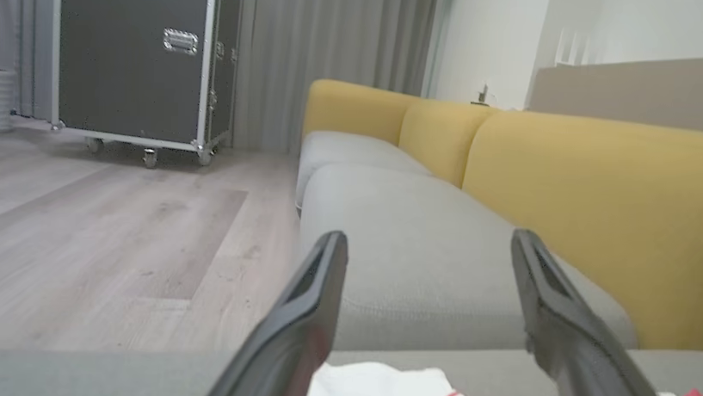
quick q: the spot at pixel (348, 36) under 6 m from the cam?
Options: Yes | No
Yes
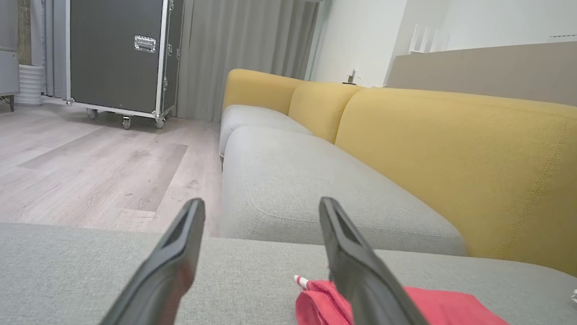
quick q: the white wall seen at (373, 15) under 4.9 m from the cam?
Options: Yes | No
Yes
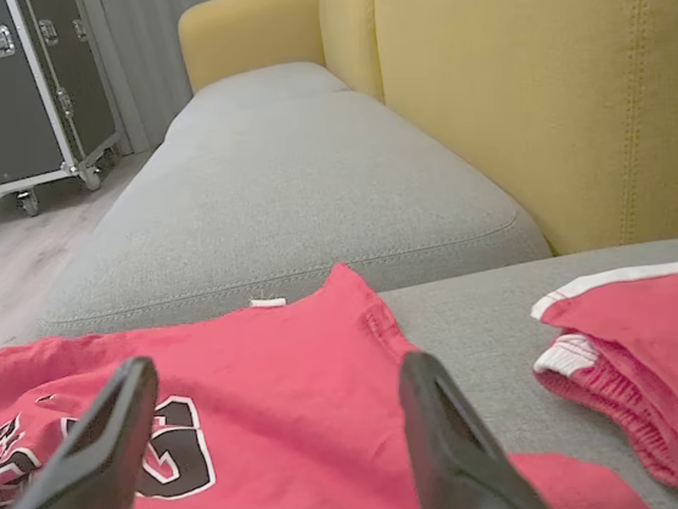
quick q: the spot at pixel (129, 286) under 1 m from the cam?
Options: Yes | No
Yes
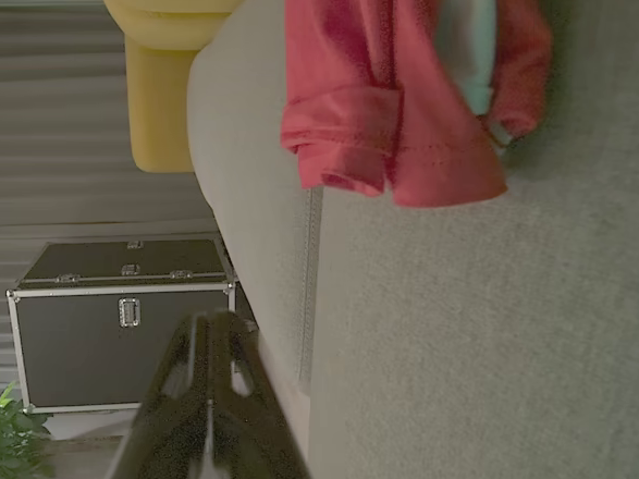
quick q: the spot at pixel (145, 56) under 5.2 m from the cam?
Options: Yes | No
Yes
